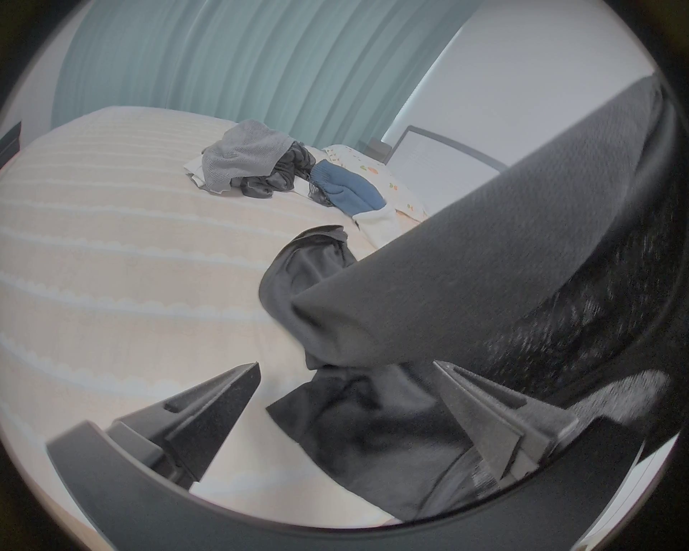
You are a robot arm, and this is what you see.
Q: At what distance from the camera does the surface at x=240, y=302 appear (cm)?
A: about 18.7 cm
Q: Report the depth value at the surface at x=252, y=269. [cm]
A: about 22.5 cm
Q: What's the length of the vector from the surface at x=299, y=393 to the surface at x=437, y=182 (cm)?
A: about 102.3 cm
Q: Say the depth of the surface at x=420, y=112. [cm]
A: about 98.8 cm
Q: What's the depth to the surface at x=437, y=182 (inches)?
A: about 32.1 in
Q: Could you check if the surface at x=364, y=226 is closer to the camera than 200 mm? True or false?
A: false
